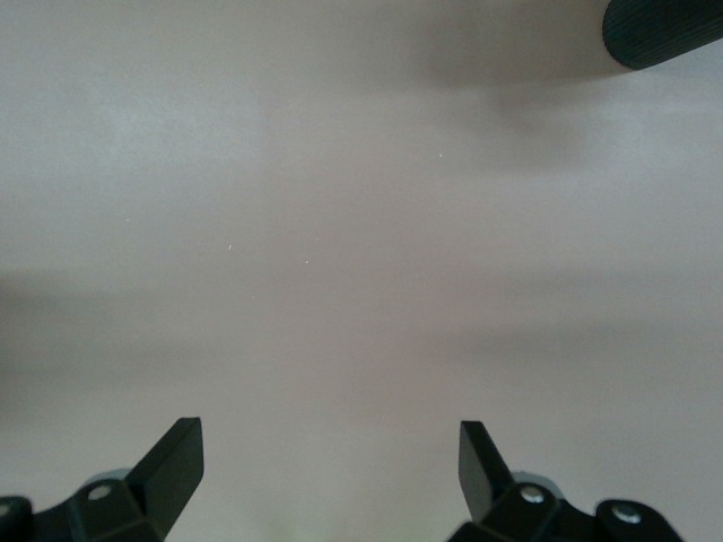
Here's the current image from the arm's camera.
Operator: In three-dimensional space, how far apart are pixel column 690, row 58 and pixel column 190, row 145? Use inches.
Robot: I get 23.8 inches.
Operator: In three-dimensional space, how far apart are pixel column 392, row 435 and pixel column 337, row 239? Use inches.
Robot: I get 11.1 inches.
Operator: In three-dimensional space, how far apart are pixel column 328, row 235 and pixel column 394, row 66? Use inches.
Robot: I get 8.5 inches.
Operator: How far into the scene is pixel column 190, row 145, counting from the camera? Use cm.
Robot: Roughly 52.8 centimetres.
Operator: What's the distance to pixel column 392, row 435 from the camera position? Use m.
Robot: I'd estimate 0.605 metres.
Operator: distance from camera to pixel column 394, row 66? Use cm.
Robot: 51.1 centimetres from the camera.
